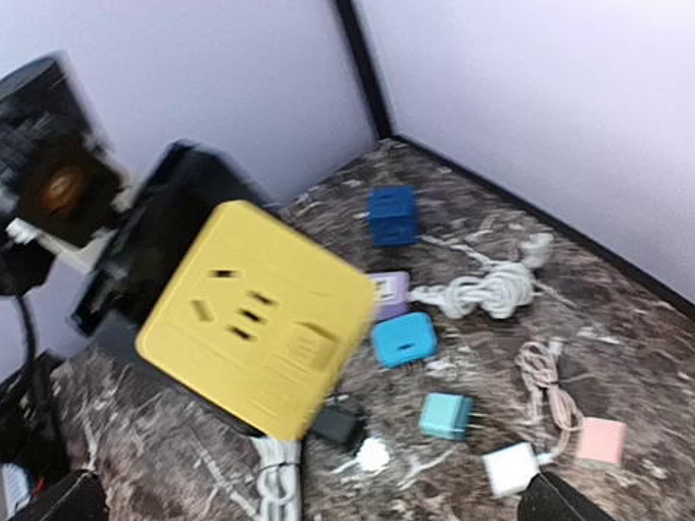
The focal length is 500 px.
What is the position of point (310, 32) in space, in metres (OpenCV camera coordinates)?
(-0.056, -0.367, 0.743)

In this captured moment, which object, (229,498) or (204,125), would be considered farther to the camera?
(204,125)

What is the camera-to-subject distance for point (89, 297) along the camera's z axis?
0.663 ft

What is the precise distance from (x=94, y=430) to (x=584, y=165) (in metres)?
0.722

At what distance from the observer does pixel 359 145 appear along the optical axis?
90.5cm

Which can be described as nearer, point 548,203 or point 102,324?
point 102,324

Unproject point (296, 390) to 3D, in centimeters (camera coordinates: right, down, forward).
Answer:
(-1.6, 4.1, 15.1)

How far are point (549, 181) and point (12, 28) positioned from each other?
73.0cm

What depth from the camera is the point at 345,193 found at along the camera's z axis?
793 mm

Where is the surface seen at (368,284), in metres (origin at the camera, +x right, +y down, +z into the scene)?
(0.007, 0.008, 0.160)

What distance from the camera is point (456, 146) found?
758 millimetres

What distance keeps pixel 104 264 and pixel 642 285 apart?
0.565m

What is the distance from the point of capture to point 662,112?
40.7 cm

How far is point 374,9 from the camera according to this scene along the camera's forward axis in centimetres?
70.0

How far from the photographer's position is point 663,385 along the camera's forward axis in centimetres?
43.7

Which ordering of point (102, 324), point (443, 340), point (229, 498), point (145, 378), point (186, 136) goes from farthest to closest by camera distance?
point (186, 136) → point (145, 378) → point (443, 340) → point (229, 498) → point (102, 324)

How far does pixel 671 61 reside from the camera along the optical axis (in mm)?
366

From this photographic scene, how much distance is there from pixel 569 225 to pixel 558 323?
0.165 metres

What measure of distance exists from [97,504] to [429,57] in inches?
27.63

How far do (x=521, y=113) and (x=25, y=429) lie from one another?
2.534ft

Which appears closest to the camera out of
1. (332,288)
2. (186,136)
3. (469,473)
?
(332,288)

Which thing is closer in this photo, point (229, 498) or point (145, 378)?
point (229, 498)

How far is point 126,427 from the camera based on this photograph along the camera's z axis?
0.588 m
